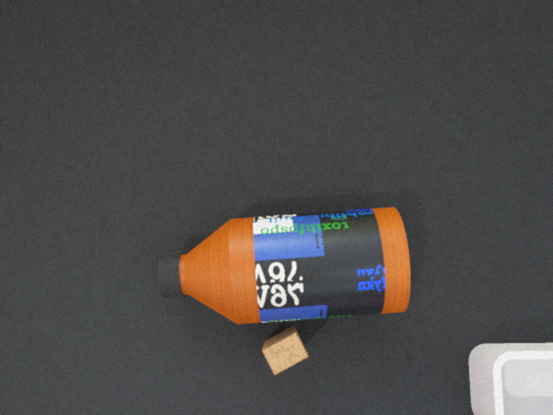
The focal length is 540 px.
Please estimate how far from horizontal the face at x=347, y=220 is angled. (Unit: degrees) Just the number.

48

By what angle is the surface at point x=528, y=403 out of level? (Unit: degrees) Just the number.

0

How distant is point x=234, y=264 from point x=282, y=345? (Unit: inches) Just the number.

2.2

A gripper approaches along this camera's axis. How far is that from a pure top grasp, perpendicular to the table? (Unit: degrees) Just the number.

8

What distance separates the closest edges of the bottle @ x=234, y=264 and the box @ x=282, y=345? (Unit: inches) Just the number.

0.2

